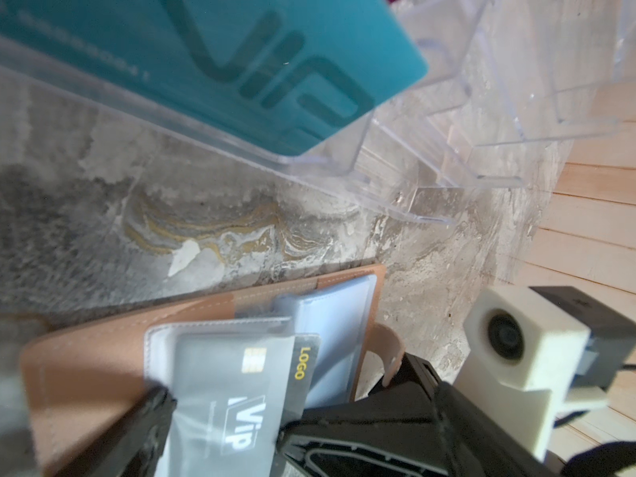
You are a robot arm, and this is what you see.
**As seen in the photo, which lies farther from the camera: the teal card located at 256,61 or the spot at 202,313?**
The spot at 202,313.

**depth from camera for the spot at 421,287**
0.227 m.

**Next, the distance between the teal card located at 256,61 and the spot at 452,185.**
0.188 m.

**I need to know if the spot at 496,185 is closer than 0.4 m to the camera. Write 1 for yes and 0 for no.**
1

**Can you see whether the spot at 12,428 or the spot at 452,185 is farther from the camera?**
The spot at 452,185.

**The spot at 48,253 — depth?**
0.061 m.

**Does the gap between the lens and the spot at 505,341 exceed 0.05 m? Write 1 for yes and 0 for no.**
1

